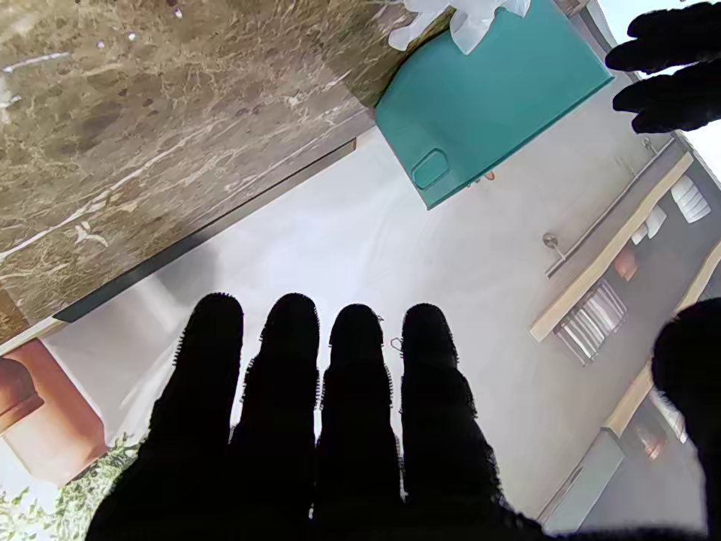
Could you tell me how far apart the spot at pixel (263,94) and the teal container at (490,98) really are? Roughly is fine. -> 25 cm
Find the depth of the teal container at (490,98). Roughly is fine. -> 43 cm
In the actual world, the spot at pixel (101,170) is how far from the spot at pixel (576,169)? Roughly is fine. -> 83 cm
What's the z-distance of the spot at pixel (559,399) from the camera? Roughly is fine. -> 68 cm
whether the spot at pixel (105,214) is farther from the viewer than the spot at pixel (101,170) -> yes
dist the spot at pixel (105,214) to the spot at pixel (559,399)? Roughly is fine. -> 69 cm
